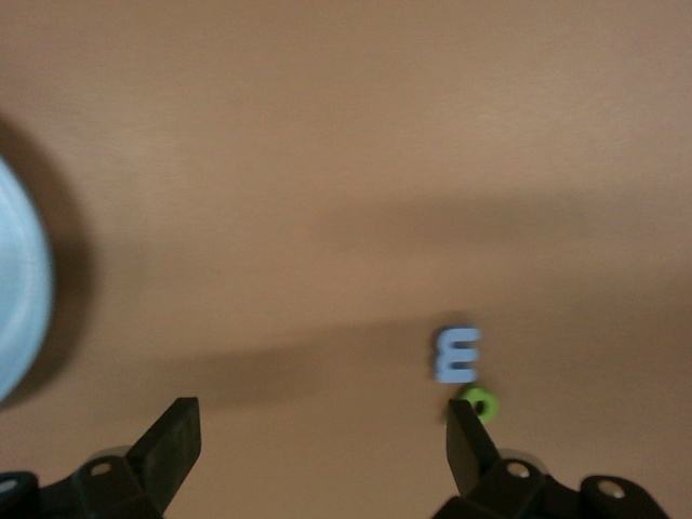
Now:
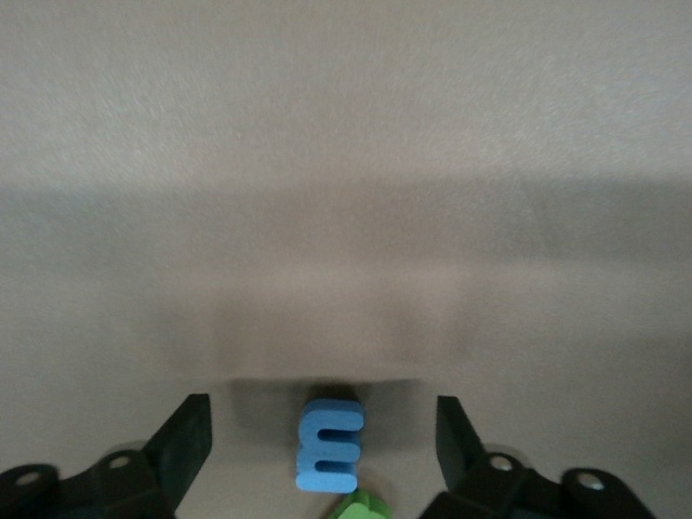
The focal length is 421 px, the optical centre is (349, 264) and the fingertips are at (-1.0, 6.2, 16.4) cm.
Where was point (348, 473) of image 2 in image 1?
[470, 368]
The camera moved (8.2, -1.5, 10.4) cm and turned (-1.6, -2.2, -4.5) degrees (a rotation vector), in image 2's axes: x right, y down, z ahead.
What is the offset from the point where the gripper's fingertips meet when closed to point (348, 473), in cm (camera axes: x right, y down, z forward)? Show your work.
Match in image 1: (470, 368)
Lens distortion: small
With the camera's turn undone = (470, 368) rotated by (1.6, 2.2, 4.5) degrees = (479, 367)
Shift in x = 479 - 348 = 131 px
Pixels from centre = 479 - 349 = 130 px
Depth = (focal length · move right - pixels from centre · move ahead) / shift = (421 · 8.2 - 130 · 10.4) / 131 = (3452.2 - 1352) / 131 = 2100.2 / 131 = 16.0 cm
Right of the camera = (x - centre x) · depth / focal length = (348 - 349) · 16.0 / 421 = 0.0 cm
Down from the camera = (y - centre y) · depth / focal length = (473 - 264) · 16.0 / 421 = 7.9 cm
Offset = (right, down, depth) - fingertips = (0.0, 7.9, 16.0) - (-1.0, 6.2, 16.4) = (1.0, 1.7, -0.4) cm
Is that point where the fingertips would close? maybe
